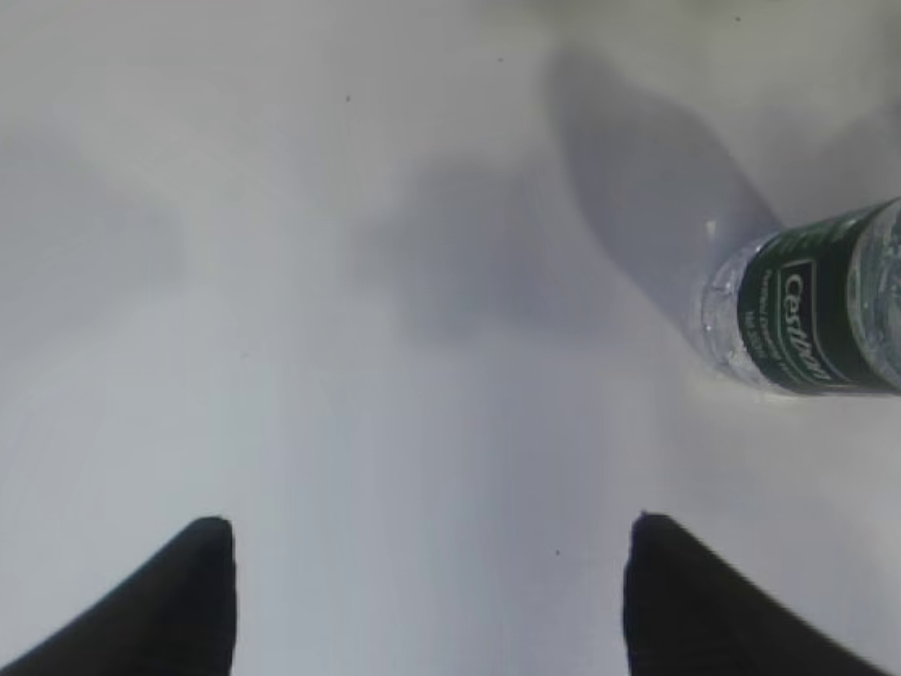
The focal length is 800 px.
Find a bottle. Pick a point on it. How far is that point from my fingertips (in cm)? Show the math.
Where the fingertips would meet: at (432, 575), depth ≈ 12.0 cm
Bottle: at (823, 309), depth ≈ 23.7 cm
Ahead = object depth - fingertip depth = 23.7 - 12.0 = 11.7 cm
Right of the fingertips ≈ 11.8 cm
Down from the fingertips ≈ -4.8 cm
Straight-line distance = √(ahead² + right² + down²) = √(11.7² + 11.8² + (-4.8)²) = 17.3 cm
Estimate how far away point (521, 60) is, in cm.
29.4
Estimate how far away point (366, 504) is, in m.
0.278
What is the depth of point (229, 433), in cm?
27.1
